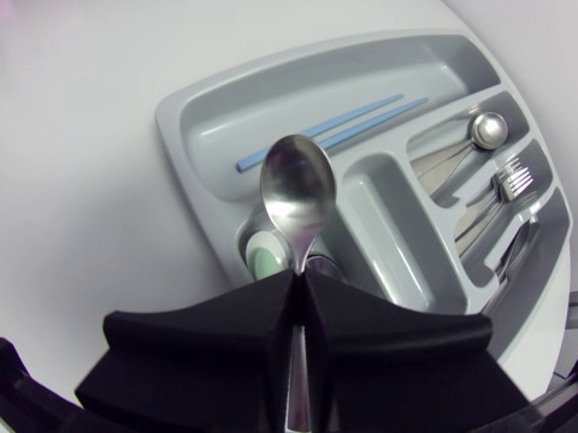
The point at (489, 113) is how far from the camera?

~0.242 m.

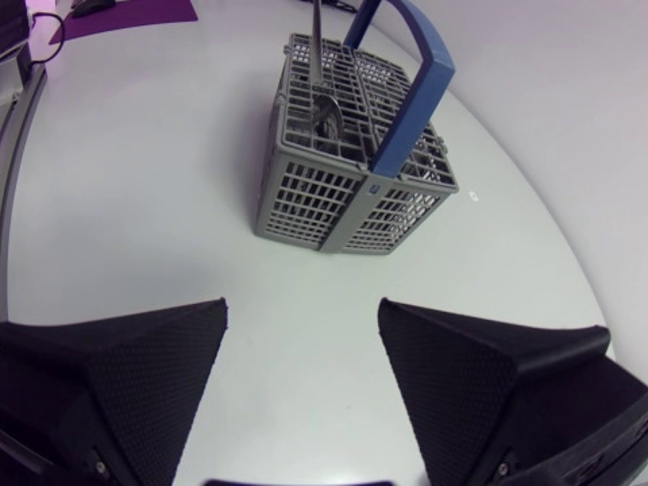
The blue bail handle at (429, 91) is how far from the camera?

~0.152 m.

